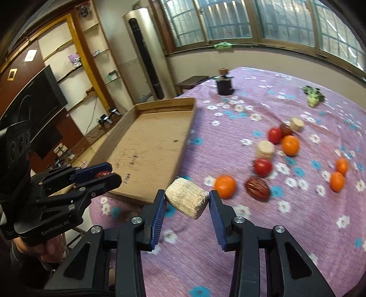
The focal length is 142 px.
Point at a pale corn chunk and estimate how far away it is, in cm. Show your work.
Pixel: (187, 201)
Edge pixels: (168, 186), (205, 208)
Apparent size = sqrt((205 - 168)^2 + (208 - 186)^2) = 43 px
Actual size ≈ 3.5 cm
Depth = focal length * actual size / apparent size = 142 * 3.5 / 43 = 11.6 cm
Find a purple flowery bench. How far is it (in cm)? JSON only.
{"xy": [263, 214], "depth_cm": 16.3}
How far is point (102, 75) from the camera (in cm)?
147.7
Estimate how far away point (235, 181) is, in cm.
19.2
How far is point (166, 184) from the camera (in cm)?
23.7
